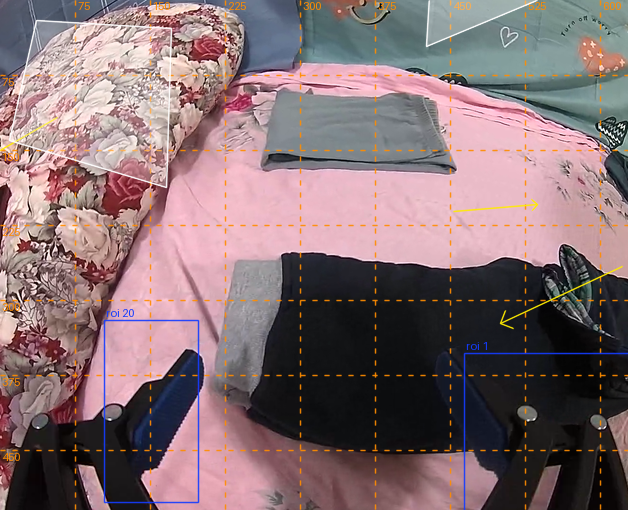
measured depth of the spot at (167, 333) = 9.0 in
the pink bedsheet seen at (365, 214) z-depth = 12.1 in
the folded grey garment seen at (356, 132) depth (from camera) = 14.0 in
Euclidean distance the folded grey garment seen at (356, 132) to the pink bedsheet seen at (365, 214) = 4.9 in
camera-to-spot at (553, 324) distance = 7.9 in
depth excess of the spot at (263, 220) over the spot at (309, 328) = 4.5 in
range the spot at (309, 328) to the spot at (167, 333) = 5.2 in
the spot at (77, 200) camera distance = 8.1 in
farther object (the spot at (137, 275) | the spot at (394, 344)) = The spot at (137, 275)
